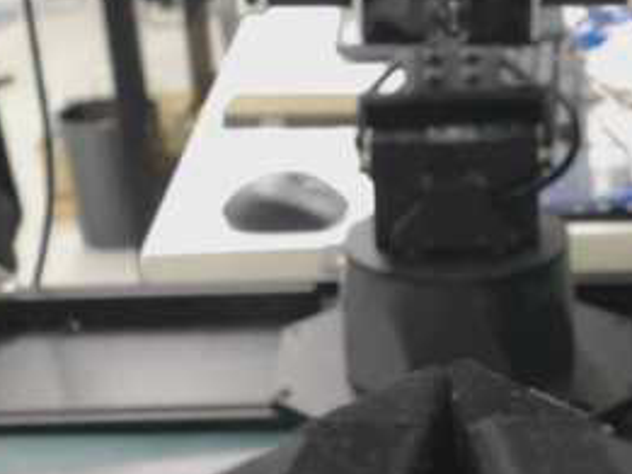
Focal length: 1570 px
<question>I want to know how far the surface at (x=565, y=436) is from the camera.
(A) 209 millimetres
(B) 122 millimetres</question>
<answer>B</answer>
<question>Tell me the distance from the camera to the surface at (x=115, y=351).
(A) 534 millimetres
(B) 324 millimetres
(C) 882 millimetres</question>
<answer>C</answer>
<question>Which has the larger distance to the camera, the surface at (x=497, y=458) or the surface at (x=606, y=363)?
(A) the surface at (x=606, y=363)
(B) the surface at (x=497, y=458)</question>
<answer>A</answer>
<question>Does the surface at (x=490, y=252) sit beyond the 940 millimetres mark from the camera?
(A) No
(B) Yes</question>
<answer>A</answer>
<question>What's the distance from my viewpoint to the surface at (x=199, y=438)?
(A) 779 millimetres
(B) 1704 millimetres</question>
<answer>A</answer>
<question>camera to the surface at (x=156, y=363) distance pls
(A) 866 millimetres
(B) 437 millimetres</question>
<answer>A</answer>
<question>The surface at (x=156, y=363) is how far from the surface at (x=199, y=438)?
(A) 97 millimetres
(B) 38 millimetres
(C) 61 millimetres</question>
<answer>A</answer>
